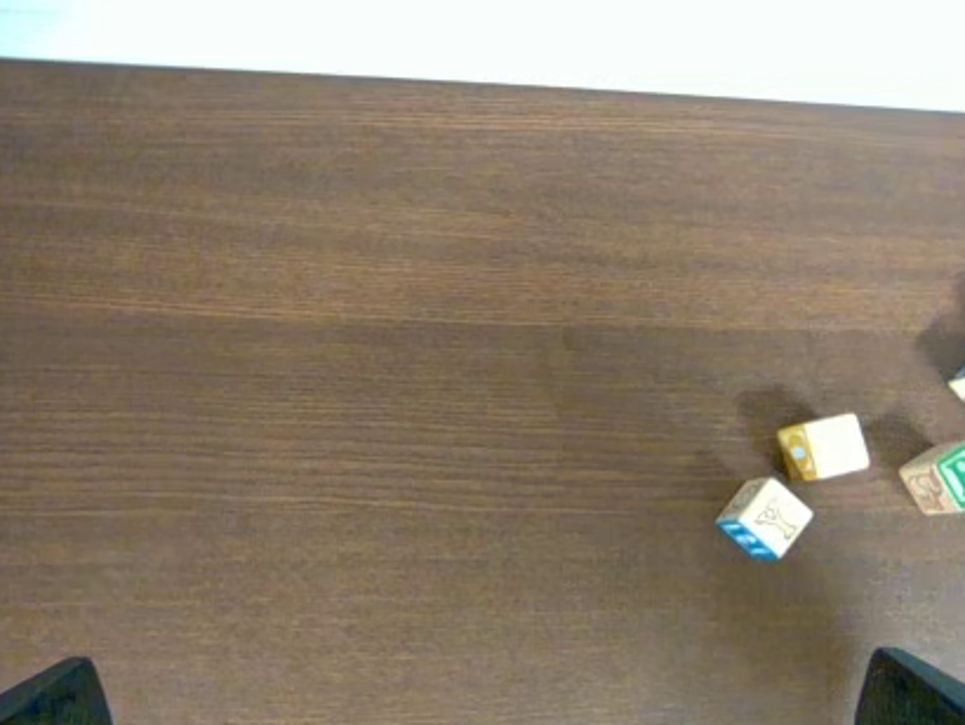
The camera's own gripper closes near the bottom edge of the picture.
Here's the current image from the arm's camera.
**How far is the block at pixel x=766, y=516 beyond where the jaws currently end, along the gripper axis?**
26.2cm forward.

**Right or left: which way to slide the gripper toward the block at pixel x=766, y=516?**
Right for the block at pixel x=766, y=516.

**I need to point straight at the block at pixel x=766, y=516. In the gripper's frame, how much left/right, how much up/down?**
It's 14.3cm right and 14.3cm down in the gripper's frame.

